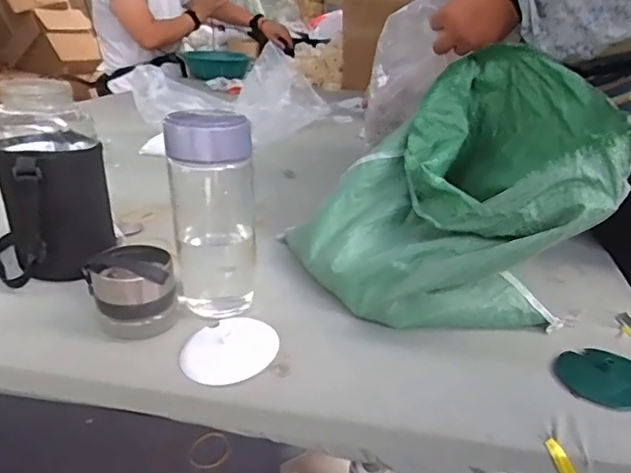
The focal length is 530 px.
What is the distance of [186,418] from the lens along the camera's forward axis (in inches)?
15.97

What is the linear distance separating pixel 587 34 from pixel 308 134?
2.856 feet

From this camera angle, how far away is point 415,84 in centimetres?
75.3

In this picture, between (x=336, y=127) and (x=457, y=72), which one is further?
(x=336, y=127)

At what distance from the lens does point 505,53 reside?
0.53 metres

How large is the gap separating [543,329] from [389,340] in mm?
148

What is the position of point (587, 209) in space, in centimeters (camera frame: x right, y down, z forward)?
(19.7, -1.9, 36.8)

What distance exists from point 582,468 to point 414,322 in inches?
6.95

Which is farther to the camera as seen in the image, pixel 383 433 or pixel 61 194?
pixel 61 194

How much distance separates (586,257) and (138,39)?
162.2 cm

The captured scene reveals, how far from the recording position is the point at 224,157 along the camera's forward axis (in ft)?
1.44

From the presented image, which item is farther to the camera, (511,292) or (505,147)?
(505,147)

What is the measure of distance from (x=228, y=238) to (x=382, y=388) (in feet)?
0.66

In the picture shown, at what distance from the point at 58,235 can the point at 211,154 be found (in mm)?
183

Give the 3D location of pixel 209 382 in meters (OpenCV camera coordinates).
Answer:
(-0.079, 0.110, 0.395)

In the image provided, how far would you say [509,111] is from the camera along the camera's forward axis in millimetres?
541

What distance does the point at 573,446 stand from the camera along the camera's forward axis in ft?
1.10

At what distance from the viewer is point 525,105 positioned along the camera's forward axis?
52.7 cm

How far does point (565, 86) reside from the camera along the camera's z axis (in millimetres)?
488

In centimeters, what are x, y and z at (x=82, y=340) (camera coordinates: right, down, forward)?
(-19.2, 8.7, 44.9)

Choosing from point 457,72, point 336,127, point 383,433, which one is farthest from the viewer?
point 336,127

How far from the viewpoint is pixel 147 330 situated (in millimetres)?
457

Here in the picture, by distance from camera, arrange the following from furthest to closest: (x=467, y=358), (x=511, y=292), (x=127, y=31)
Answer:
(x=127, y=31) → (x=511, y=292) → (x=467, y=358)
